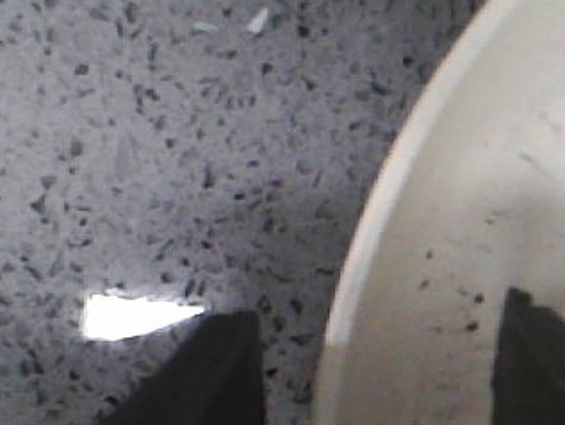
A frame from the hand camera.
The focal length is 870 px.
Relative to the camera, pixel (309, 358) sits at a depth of 135 millimeters.
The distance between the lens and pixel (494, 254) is 129 millimeters.
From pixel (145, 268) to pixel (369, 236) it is 36 millimeters.
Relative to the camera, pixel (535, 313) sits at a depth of 115 millimeters.
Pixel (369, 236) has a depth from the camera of 125 millimeters.
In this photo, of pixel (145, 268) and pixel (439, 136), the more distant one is pixel (145, 268).
